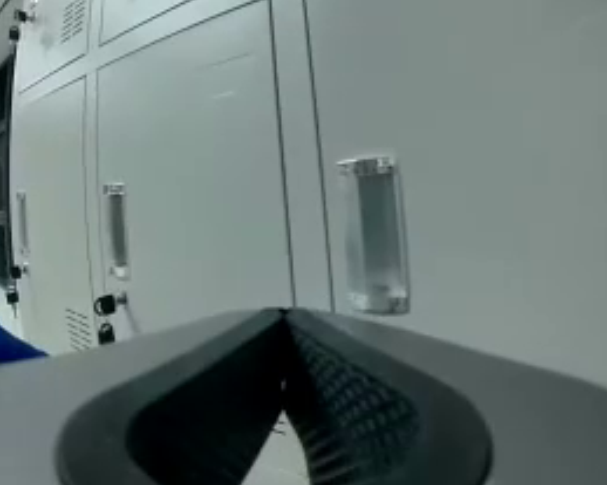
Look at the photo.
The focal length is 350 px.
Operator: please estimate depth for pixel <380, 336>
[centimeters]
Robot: 10.0
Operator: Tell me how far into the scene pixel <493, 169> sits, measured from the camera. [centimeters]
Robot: 20.0
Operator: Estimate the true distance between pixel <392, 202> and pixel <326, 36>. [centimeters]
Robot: 13.0
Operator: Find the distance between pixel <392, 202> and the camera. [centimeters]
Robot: 23.1
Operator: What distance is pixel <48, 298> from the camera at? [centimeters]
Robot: 47.9
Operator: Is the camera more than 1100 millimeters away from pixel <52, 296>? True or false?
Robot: False
